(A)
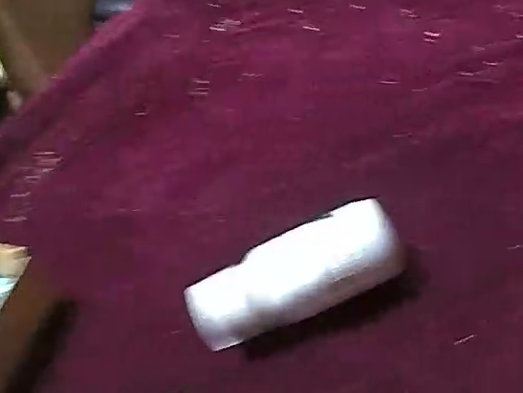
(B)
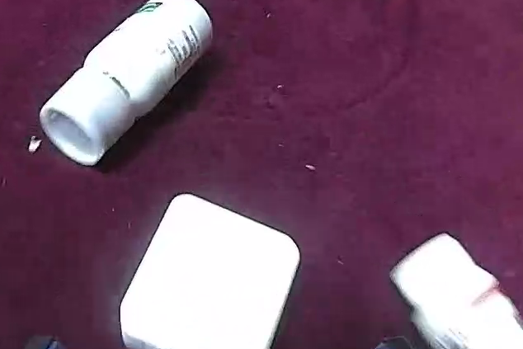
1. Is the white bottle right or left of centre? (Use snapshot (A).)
right
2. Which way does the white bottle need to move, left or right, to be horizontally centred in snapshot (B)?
right
